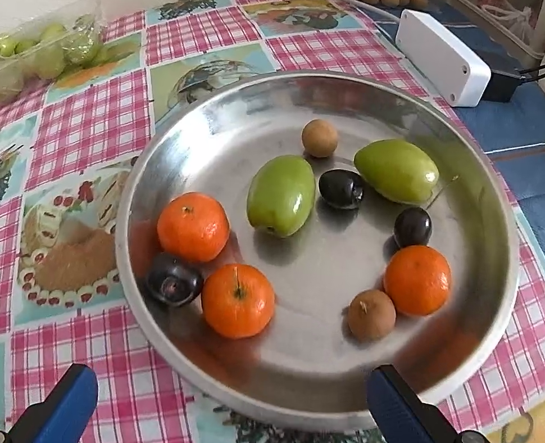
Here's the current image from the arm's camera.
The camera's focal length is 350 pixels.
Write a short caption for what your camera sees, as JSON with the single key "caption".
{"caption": "Assorted fruit in a round metal dish on a patterned tablecloth"}
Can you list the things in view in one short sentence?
I can see a round metal dish holding orange, green, dark and small brown fruit-like items, a patterned tablecloth, a clear container of green fruit, a white device and two dark gripper fingers.
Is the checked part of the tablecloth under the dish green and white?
No, it's pink and white.
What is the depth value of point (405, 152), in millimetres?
197 millimetres
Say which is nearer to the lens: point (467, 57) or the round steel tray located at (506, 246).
The round steel tray located at (506, 246)
